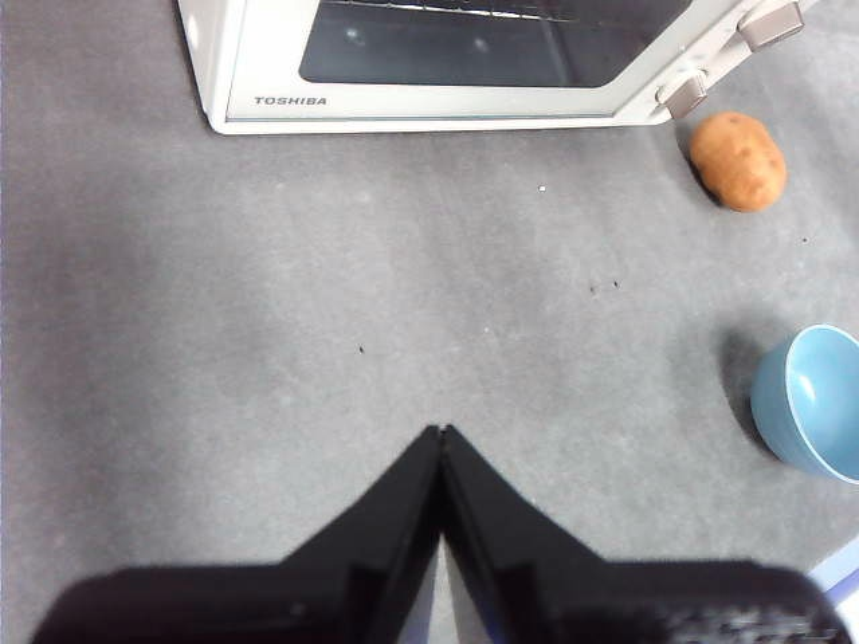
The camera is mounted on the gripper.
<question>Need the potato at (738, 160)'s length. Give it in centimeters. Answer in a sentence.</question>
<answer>Lengthwise, the potato at (738, 160) comes in at around 9.2 centimeters.</answer>
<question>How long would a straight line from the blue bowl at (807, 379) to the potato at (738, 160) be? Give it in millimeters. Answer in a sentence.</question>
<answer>The 3D distance between the blue bowl at (807, 379) and the potato at (738, 160) comes to 192 millimeters.</answer>
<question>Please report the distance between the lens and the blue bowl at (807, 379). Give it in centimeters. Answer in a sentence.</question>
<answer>In this image, the depth of the blue bowl at (807, 379) is roughly 51.0 centimeters.</answer>
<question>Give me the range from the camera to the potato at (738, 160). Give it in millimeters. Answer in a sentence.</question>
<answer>Measured from the camera, the potato at (738, 160) is 518 millimeters away.</answer>
